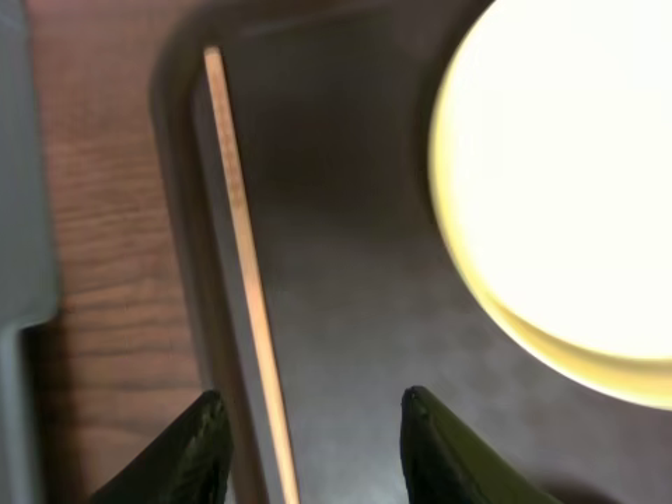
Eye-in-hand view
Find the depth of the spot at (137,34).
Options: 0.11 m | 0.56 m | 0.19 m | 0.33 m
0.19 m

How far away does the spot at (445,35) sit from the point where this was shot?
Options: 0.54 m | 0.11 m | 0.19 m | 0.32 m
0.19 m

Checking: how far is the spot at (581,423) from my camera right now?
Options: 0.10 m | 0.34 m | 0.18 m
0.18 m

